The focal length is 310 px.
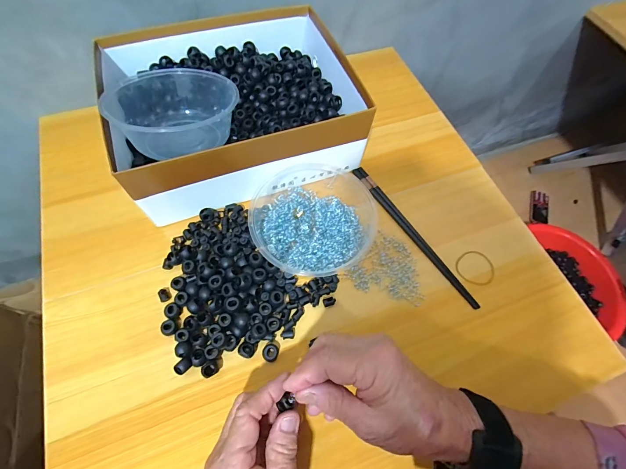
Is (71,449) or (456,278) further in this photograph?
(456,278)

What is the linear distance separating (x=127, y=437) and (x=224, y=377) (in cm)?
10.0

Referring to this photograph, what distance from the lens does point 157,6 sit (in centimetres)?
40.3

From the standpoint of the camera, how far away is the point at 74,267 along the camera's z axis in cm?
36.7

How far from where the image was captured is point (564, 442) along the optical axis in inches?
9.14

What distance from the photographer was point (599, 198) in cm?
112.4

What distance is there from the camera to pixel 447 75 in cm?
71.8

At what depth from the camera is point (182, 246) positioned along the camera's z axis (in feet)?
1.243

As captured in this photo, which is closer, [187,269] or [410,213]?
[187,269]

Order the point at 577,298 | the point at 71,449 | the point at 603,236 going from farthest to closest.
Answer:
the point at 603,236, the point at 577,298, the point at 71,449

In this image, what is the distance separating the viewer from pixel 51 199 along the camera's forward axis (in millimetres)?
406

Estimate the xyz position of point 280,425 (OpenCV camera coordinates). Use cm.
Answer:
(-2.7, 15.9, 25.9)

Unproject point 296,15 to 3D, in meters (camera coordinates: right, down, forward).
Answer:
(-0.024, -0.309, 0.440)

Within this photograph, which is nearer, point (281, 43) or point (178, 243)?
point (178, 243)

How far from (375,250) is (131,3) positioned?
17.17 inches

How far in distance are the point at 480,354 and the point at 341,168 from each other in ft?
0.936

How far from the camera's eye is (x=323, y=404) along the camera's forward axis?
0.248 m

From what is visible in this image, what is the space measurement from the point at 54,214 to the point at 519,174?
1358 millimetres

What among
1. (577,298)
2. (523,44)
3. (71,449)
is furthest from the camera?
(523,44)

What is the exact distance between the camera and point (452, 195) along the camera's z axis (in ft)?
1.461

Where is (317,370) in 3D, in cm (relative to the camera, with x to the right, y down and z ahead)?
(0.4, 10.5, 24.1)

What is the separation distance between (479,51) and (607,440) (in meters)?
0.738

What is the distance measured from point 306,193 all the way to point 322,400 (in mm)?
246
